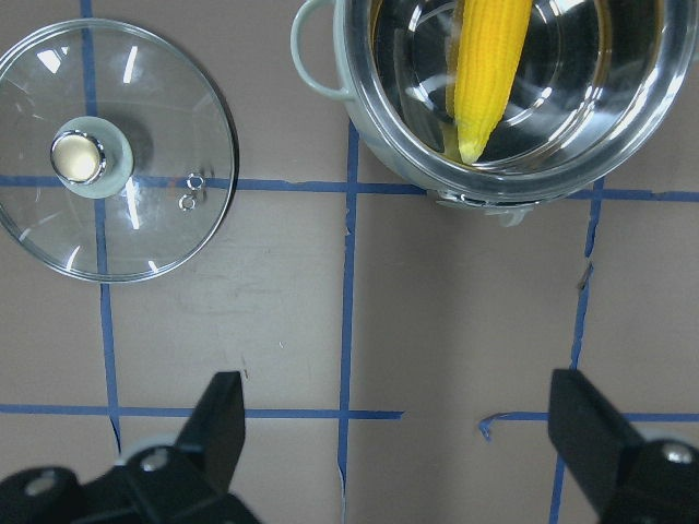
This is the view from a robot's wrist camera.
Input: My fingers vs the corn seen at (494, 24): how far apart, left to right?
Output: Right 8.1 cm
Input: What advance is still needed to bring the fingertips level with the corn seen at (494, 24)?
Output: 25.1 cm
Input: How far above or below the gripper's pointing line does the pot seen at (605, 62) sit in the in-hand camera?
Output: Up 14.0 cm
Input: Let me know the depth of the pot seen at (605, 62).
Output: 39.8 cm
Input: The pot seen at (605, 62) sits on which side of the fingers, left or right?
Output: Right
Input: which way in the cam pic up or down so the jaws face the corn seen at (494, 24)
Output: Up
